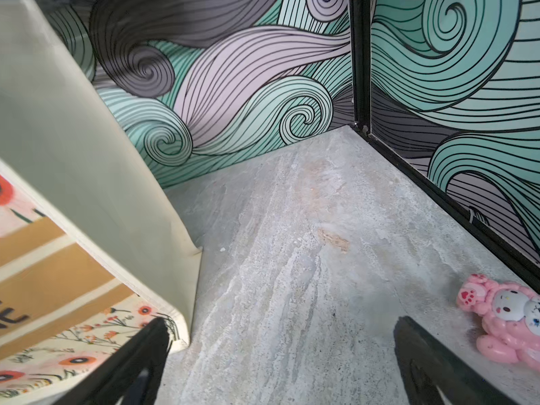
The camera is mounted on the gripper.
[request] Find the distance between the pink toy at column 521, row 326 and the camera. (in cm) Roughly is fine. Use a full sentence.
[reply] The camera sees the pink toy at column 521, row 326 at a depth of 17 cm.
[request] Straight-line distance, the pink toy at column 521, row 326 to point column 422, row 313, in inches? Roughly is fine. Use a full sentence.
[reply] Measured in 3D, the distance from the pink toy at column 521, row 326 to point column 422, row 313 is 3 in.
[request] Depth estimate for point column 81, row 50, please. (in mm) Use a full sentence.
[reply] The camera sees point column 81, row 50 at a depth of 437 mm.
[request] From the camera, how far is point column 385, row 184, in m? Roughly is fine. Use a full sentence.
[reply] The z-distance from the camera to point column 385, row 184 is 0.37 m.
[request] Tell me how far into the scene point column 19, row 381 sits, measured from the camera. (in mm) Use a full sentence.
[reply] The distance from the camera to point column 19, row 381 is 236 mm.
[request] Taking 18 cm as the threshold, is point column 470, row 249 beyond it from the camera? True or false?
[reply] true
